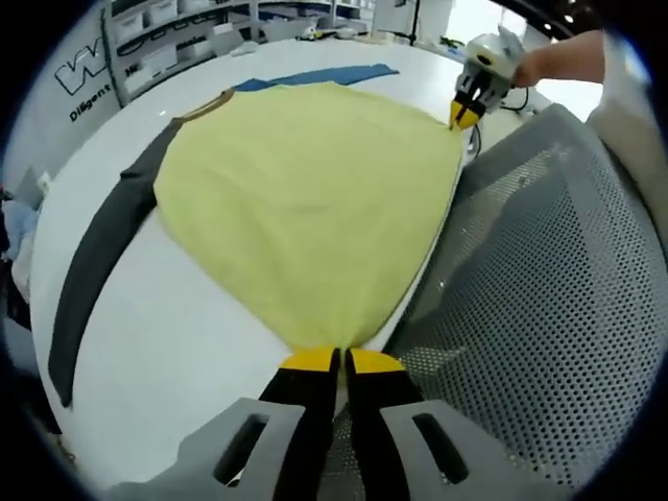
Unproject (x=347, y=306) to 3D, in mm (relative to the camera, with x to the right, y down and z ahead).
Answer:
(6, 37, 142)

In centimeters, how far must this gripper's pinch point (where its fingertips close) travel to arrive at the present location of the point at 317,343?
1.3

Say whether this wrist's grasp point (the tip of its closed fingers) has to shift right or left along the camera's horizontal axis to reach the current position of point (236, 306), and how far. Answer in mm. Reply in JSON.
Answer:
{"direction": "left", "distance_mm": 66}

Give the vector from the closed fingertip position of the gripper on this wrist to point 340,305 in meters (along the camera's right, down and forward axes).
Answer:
(0.004, -0.014, 0.018)

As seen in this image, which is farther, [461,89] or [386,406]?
[461,89]

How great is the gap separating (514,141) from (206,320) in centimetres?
34.3

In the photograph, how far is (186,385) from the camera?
4.01 inches

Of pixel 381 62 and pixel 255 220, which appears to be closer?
pixel 255 220

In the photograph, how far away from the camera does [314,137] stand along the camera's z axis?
0.233 meters

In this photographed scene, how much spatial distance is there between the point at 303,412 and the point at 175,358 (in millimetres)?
120

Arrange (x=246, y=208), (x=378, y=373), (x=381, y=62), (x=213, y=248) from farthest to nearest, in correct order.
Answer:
(x=381, y=62), (x=246, y=208), (x=213, y=248), (x=378, y=373)

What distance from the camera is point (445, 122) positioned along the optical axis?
0.974ft

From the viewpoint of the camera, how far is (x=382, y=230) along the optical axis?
174 mm

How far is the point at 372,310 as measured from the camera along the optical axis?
0.466 ft

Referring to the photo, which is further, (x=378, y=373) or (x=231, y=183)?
(x=231, y=183)

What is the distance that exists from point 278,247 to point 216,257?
0.163 ft

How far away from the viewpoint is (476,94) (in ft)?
0.775

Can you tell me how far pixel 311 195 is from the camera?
0.611 ft

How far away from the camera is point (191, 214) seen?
0.168 metres

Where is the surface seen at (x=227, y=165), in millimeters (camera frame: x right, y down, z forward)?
(-118, -90, 202)

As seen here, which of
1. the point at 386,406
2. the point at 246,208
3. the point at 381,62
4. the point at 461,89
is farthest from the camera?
the point at 381,62

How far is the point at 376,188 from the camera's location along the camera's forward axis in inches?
7.76

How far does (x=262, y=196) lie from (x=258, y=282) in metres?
0.079

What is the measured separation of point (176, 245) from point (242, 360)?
4.42 inches

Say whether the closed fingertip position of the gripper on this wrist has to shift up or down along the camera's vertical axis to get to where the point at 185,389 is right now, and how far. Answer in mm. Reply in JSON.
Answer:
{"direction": "down", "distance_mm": 44}

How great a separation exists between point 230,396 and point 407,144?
30.2cm

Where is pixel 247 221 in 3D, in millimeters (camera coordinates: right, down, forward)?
(-73, -23, 168)
